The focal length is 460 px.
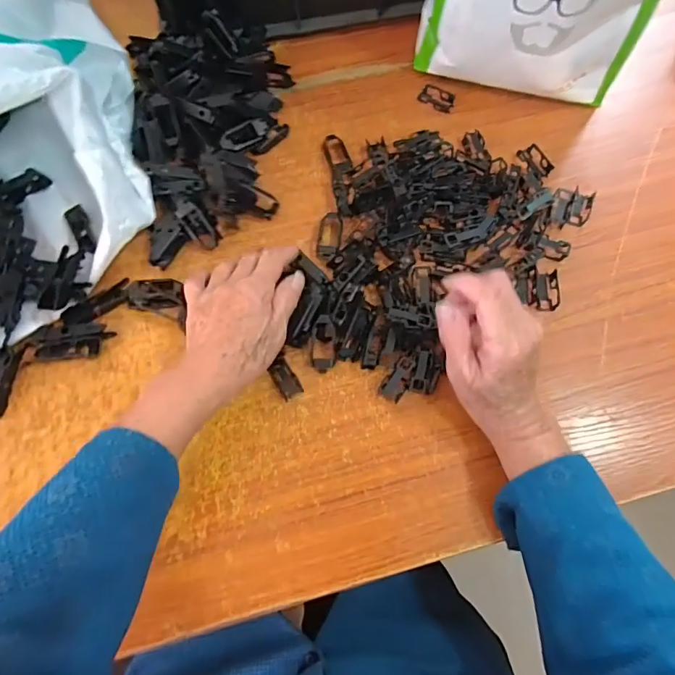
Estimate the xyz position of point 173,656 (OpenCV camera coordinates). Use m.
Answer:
(-0.142, 0.277, 0.398)

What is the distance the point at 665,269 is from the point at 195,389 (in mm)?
447

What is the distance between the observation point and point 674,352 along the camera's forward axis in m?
0.418

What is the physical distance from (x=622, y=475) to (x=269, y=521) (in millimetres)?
296

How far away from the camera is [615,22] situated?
1.387 feet

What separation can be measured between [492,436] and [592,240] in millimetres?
233

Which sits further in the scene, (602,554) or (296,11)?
(296,11)

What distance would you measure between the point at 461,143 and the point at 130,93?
35.0 cm

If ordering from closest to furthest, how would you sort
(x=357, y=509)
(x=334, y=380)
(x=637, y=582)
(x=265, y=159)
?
(x=637, y=582), (x=357, y=509), (x=334, y=380), (x=265, y=159)

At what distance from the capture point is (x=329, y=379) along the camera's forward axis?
0.413 meters

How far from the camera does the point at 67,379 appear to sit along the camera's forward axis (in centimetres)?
41.4

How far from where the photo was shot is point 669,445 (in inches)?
15.37

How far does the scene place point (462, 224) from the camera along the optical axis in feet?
1.494

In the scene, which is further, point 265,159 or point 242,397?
point 265,159

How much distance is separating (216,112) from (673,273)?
0.485m

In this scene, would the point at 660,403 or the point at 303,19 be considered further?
the point at 303,19

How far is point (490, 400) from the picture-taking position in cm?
33.8

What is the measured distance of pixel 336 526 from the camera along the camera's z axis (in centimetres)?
37.1

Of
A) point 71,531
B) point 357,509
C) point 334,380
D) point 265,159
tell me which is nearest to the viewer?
point 71,531

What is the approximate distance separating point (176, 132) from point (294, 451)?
336 millimetres

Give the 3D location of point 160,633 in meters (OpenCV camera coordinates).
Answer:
(-0.135, 0.226, 0.350)

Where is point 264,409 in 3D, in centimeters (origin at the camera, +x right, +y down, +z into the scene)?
(-6.4, 6.4, 40.4)

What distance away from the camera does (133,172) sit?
0.436 m
